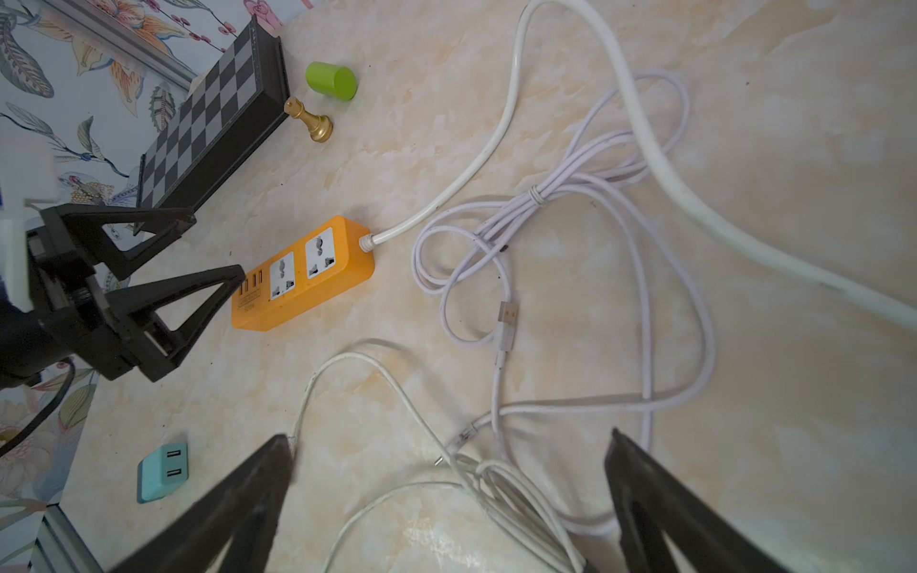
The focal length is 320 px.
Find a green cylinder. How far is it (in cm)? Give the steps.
Position in the image: (332, 80)
Edge pixels: (306, 72), (357, 87)
Span in the image = sqrt((357 - 306)^2 + (87 - 72)^2) = 53 px
Physical span: about 5.7 cm
Depth = focal length * physical span / span in the image = 320 * 5.7 / 53 = 34.4 cm
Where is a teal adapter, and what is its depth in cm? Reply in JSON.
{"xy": [164, 466], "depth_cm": 33.5}
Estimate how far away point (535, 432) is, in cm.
18.9
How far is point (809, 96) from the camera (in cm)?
16.2
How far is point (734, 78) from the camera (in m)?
0.179
